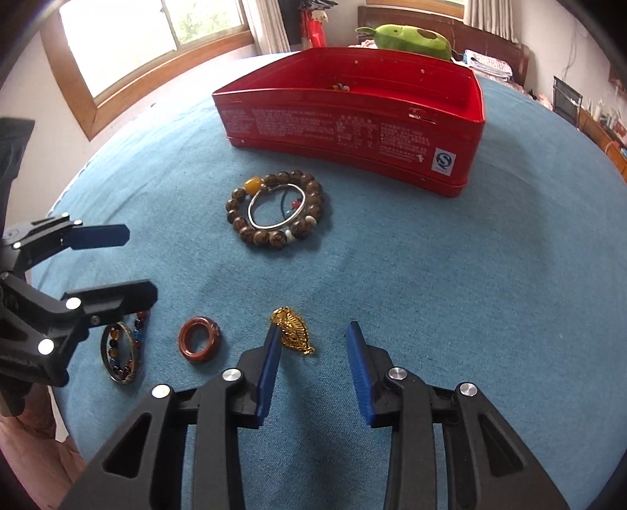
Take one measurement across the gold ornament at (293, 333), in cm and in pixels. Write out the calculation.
Actual span ≈ 3.0 cm
Endpoints: (279, 307), (306, 355)
Apparent span = √((306 - 279)² + (355 - 307)²) = 55 px
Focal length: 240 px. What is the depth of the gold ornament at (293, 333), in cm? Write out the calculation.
Depth = focal length · actual span / apparent span = 240 · 3.0 / 55 = 13.1 cm
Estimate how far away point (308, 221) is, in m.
0.16
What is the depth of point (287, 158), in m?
0.21
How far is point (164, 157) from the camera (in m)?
0.26
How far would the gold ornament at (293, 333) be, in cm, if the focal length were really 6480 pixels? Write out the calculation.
Depth = focal length · actual span / apparent span = 6480 · 3.0 / 55 = 353.5 cm
